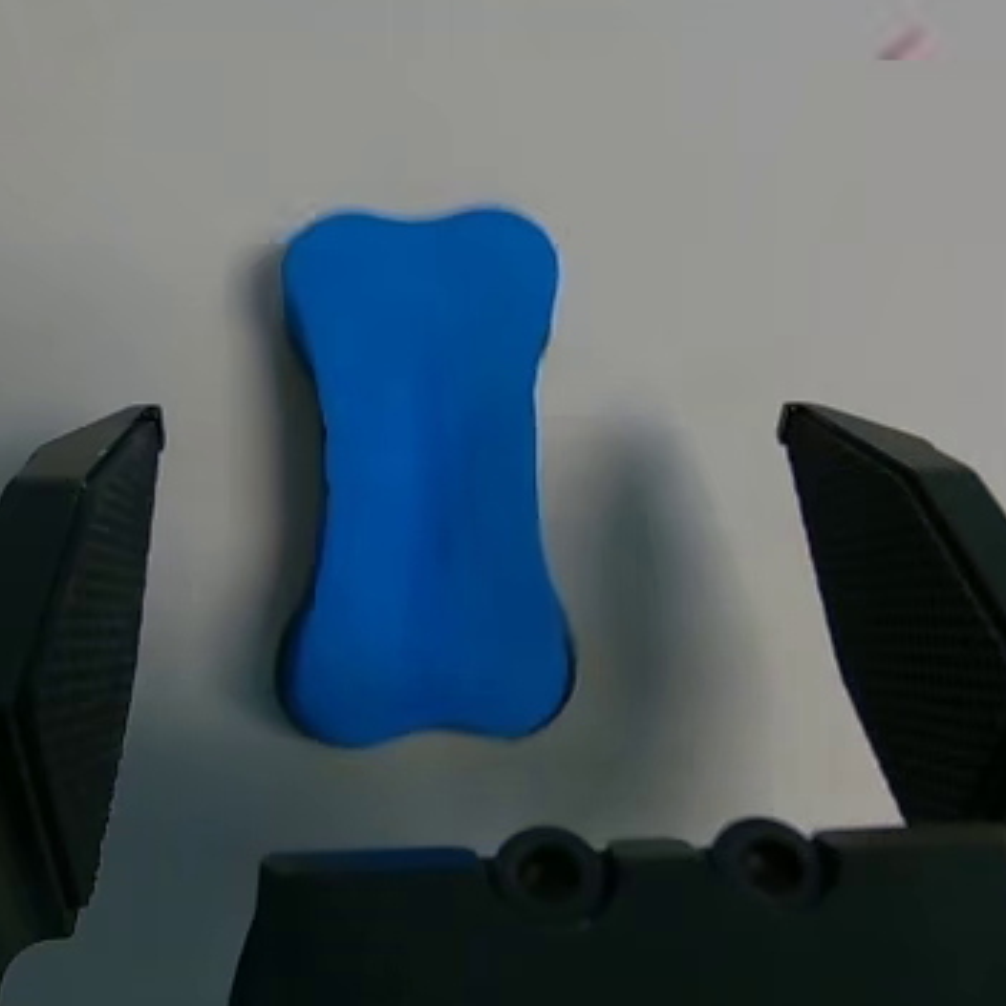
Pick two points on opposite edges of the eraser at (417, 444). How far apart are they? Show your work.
True span ≈ 7.2 cm
Edge pixels: (410, 218), (428, 731)
Span in the image = √((428 - 410)² + (731 - 218)²) = 513 px
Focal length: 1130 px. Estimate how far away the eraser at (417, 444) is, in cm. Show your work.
Depth = focal length · true span / span in the image = 1130 · 7.2 / 513 = 15.9 cm
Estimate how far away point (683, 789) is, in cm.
16.1
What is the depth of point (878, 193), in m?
0.187
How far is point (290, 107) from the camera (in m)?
0.179
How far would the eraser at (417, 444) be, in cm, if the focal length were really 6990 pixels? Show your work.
Depth = focal length · true span / span in the image = 6990 · 7.2 / 513 = 98.1 cm
